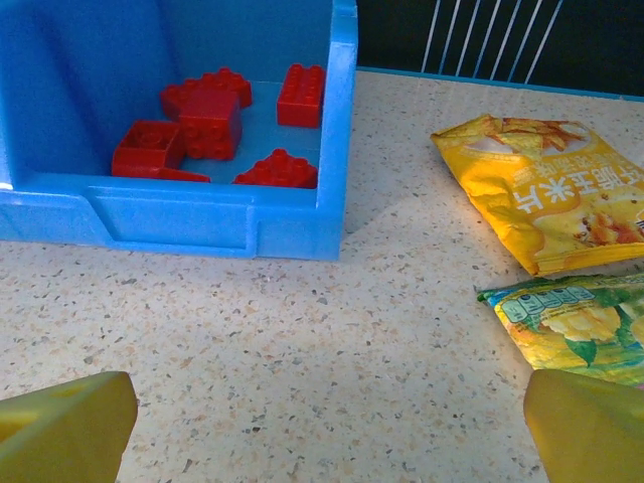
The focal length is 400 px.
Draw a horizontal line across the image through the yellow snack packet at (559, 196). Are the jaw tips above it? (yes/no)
No
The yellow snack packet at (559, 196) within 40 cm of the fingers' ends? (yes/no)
Yes
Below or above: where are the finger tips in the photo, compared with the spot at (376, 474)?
Above
